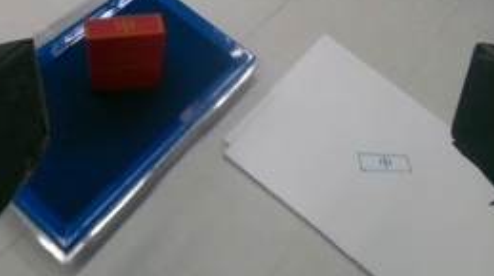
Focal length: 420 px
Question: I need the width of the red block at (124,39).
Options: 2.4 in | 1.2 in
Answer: 1.2 in

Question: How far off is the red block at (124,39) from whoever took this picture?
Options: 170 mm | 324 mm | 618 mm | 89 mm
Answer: 170 mm

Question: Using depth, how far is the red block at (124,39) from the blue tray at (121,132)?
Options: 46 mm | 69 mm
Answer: 46 mm

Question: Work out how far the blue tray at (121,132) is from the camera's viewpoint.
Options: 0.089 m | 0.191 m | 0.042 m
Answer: 0.191 m

